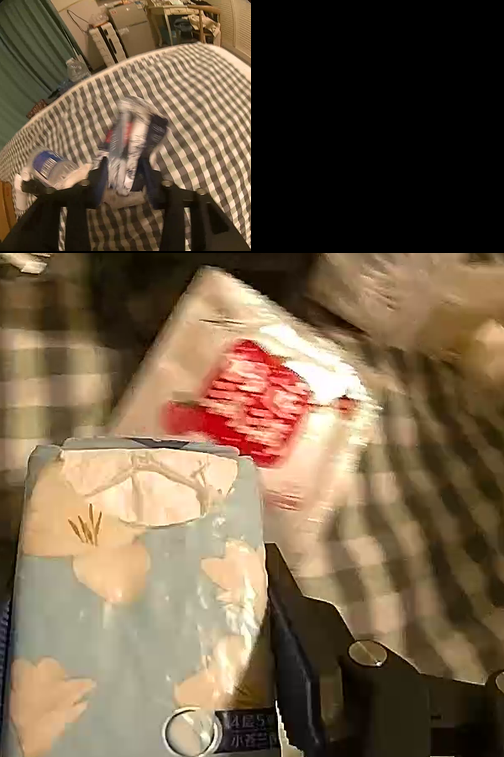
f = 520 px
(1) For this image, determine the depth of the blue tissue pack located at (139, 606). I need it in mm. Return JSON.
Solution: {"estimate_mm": 93}
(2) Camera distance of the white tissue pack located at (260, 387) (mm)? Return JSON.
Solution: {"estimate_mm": 137}
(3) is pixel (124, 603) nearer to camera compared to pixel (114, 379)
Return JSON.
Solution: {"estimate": true}
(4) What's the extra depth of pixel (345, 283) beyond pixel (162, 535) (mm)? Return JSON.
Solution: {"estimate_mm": 75}
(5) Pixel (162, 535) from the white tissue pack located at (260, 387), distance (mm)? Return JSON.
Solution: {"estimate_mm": 56}
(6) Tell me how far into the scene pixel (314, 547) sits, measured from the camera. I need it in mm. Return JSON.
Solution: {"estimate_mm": 146}
